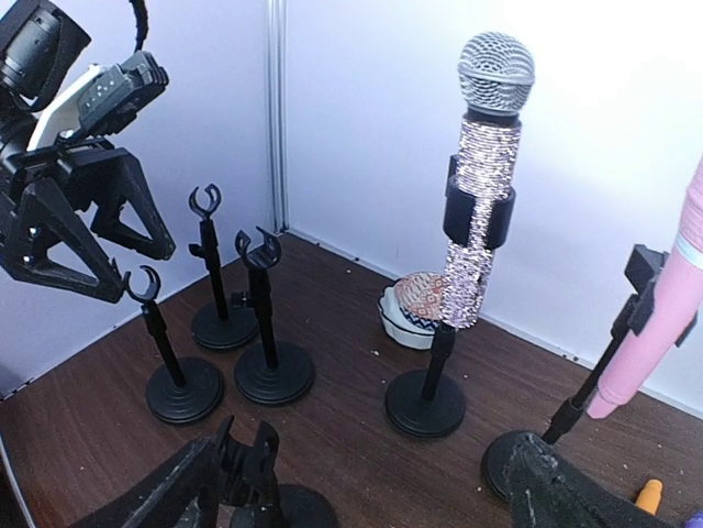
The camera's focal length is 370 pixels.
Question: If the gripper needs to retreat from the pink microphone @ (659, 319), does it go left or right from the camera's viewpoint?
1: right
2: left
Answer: 2

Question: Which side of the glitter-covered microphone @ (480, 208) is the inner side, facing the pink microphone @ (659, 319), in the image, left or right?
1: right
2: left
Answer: 1

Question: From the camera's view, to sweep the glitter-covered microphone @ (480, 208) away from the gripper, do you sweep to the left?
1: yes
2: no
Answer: 2

